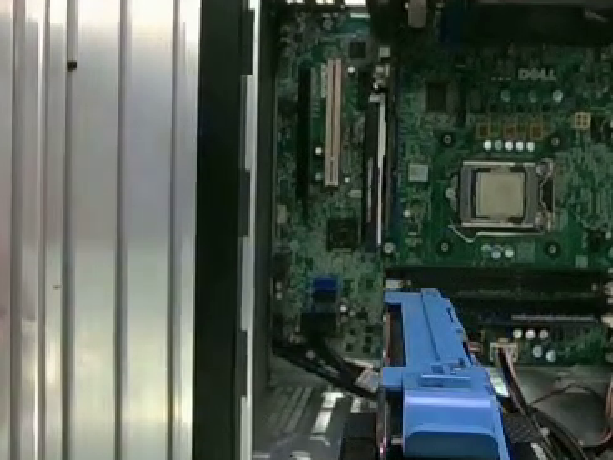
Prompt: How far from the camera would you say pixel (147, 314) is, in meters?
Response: approximately 0.510 m

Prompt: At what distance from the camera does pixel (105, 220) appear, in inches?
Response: approximately 20.1 in

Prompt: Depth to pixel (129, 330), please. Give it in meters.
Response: approximately 0.513 m

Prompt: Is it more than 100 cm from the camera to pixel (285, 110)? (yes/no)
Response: no

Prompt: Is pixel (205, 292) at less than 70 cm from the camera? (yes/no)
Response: yes

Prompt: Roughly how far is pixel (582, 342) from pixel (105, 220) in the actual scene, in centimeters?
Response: approximately 35.6 cm

